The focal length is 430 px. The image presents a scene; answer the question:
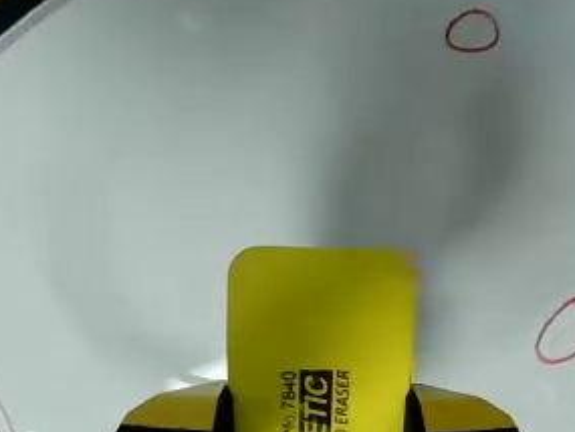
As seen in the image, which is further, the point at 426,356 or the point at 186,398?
the point at 426,356

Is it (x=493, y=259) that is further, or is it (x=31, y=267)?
(x=31, y=267)

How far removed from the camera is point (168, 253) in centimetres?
21.2

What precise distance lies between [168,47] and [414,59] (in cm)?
13.3

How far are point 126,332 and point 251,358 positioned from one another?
0.143 m

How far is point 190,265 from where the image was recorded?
0.210 meters

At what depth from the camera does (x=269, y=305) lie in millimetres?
100

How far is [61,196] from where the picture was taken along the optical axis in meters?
0.222

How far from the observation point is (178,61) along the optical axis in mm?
215

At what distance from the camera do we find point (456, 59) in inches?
7.72

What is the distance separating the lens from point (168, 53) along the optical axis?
0.216 metres

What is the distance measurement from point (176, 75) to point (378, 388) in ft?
0.611

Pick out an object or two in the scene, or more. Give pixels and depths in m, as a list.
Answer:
- eraser (323, 358): 0.097 m

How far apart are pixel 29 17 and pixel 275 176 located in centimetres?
21.3

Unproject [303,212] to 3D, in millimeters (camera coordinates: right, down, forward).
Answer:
(8, -1, 204)

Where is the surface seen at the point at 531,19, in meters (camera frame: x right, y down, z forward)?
(0.135, -0.110, 0.191)

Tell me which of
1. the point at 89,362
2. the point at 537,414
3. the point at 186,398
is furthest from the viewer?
the point at 89,362

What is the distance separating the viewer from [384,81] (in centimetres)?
20.1
